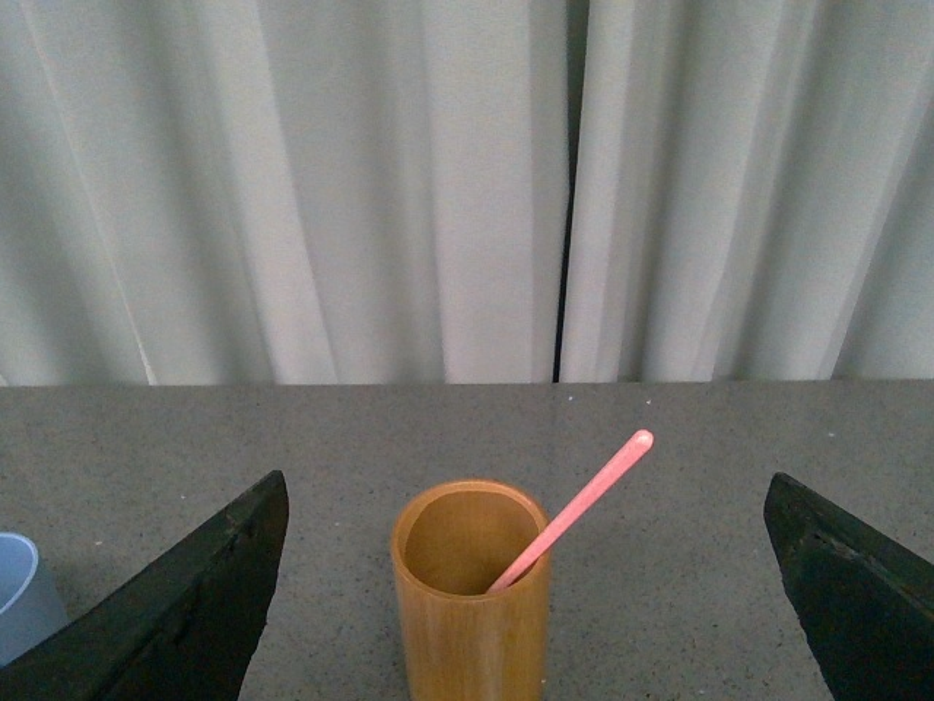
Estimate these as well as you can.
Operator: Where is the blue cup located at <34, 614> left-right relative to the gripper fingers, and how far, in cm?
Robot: left by 24.7
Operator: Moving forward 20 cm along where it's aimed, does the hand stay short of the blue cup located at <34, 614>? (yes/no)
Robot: No.
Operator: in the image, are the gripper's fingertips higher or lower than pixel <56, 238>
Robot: Lower.
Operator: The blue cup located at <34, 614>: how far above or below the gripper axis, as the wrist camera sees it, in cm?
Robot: down by 21.1
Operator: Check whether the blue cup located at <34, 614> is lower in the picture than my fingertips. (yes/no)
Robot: Yes.
